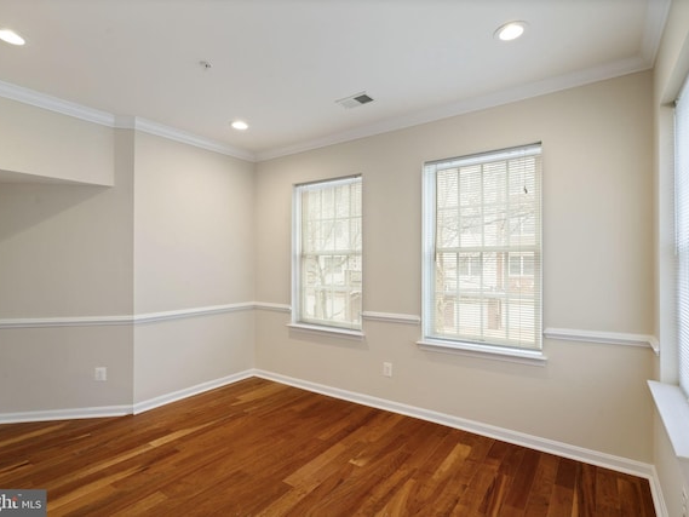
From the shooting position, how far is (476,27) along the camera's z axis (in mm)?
2016

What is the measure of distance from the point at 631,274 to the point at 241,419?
3.20m

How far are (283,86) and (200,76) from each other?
0.59 meters

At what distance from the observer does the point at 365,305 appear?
11.6ft

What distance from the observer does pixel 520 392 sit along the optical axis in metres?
2.70

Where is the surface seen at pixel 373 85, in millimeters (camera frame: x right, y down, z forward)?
(219, -1298, 2696)

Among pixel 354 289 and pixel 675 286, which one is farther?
pixel 354 289

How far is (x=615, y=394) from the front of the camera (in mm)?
2351

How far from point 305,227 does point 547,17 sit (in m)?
2.87

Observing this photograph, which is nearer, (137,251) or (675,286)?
(675,286)

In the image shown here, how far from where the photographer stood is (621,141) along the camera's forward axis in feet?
7.69

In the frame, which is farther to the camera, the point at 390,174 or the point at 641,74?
the point at 390,174

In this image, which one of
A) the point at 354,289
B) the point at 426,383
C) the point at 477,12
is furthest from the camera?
the point at 354,289

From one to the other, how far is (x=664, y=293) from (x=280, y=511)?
247 cm

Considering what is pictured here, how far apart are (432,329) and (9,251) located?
147 inches

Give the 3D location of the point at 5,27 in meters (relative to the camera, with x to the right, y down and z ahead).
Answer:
(-1.91, -1.30, 2.06)

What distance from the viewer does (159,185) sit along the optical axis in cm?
356

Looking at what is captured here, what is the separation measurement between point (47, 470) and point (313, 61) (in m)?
3.22

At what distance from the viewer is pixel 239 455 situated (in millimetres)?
2608

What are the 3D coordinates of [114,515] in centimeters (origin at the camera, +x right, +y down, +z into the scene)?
(-125, 140, 198)

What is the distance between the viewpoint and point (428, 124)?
3.16 m

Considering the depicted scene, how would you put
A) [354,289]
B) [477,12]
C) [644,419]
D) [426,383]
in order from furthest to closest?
1. [354,289]
2. [426,383]
3. [644,419]
4. [477,12]

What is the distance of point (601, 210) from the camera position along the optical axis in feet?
7.91
